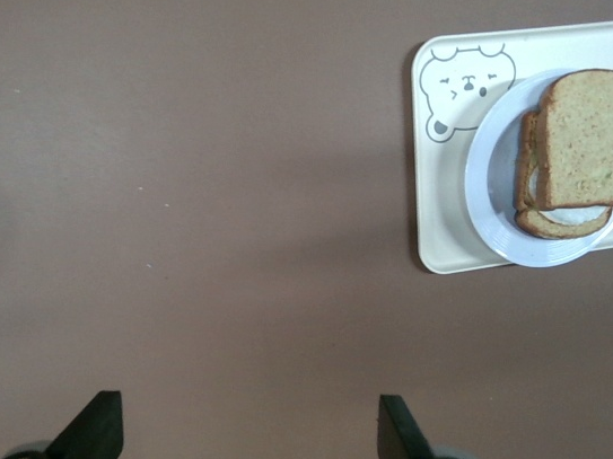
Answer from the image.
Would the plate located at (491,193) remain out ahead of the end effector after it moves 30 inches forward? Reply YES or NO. NO
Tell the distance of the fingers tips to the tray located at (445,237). Roughly 16.7 inches
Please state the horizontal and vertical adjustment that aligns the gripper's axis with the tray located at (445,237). 8.2 inches right; 2.0 inches up
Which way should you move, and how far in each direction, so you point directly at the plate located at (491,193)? 10.1 inches right; 4.0 inches up
